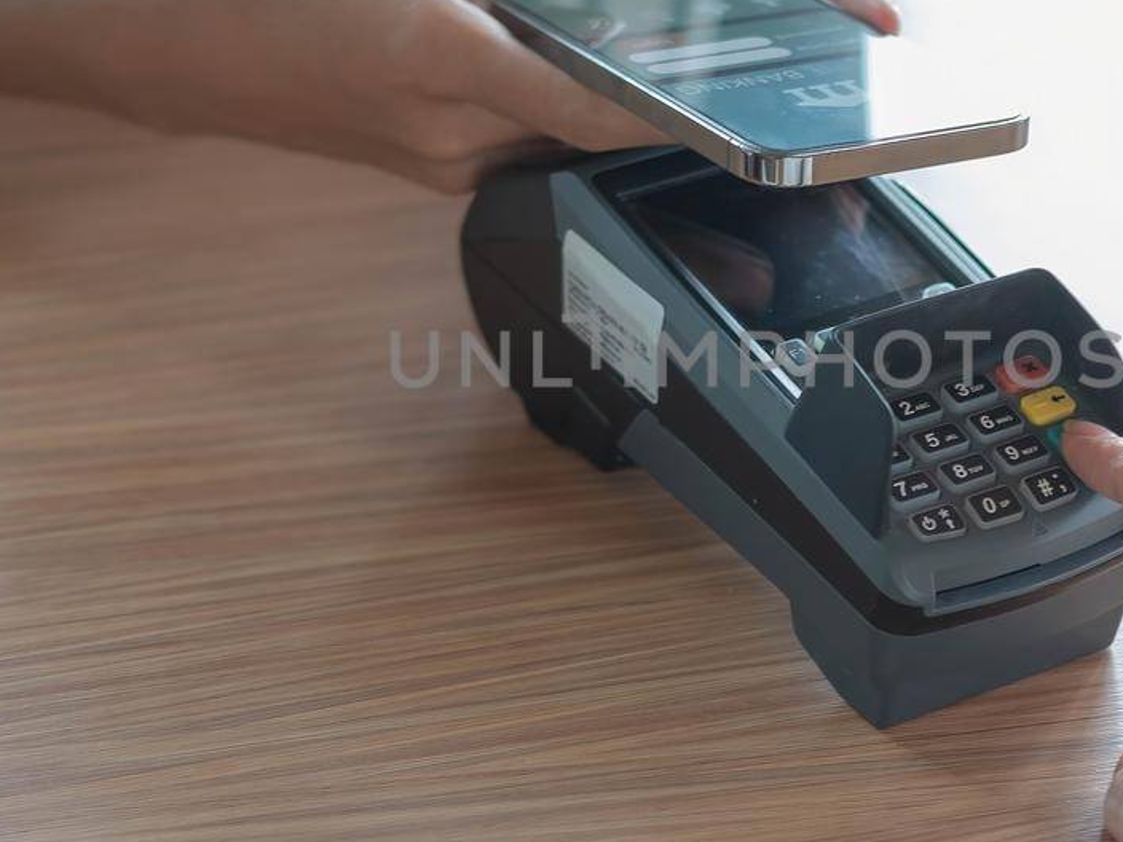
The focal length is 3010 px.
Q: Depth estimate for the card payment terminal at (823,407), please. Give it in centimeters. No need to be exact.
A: 58
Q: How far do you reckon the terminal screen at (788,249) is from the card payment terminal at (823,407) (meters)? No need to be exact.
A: 0.06
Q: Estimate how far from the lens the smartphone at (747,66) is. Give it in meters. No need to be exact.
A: 0.64
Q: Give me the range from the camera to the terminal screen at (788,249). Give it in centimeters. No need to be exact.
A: 64
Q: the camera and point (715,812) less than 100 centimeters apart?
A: yep
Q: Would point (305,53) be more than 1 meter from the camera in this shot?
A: nope
